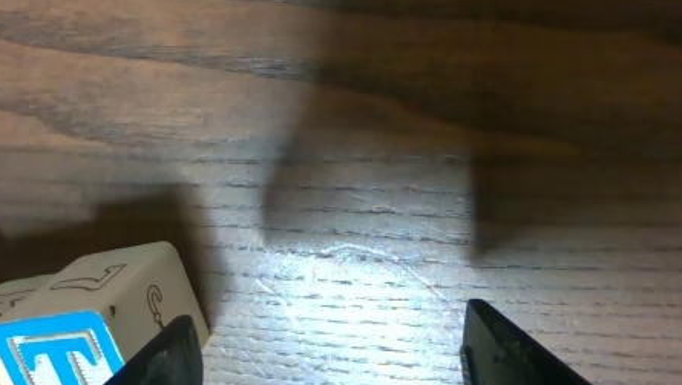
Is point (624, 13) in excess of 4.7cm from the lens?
yes
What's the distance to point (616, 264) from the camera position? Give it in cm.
10.6cm
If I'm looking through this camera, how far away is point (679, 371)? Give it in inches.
4.4in
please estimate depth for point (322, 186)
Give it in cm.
11.0cm
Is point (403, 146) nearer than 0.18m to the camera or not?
yes
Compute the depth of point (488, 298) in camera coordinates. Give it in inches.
4.5in
